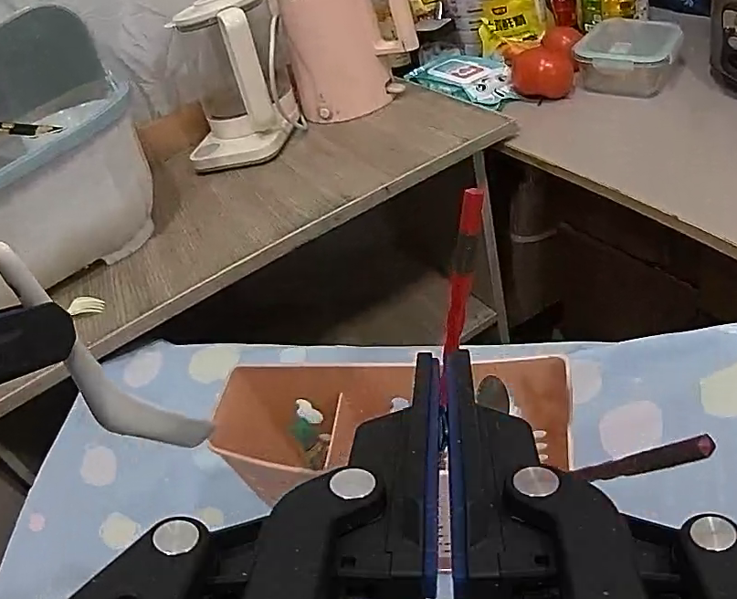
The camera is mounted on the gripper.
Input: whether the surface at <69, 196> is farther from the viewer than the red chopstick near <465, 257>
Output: yes
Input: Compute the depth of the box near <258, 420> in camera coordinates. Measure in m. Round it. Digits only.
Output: 0.34
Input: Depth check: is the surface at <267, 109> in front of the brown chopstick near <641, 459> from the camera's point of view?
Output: no
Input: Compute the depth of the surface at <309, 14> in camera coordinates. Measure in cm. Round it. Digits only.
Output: 70
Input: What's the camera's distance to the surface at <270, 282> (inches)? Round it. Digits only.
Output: 44
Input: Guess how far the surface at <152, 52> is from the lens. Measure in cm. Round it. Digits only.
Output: 78
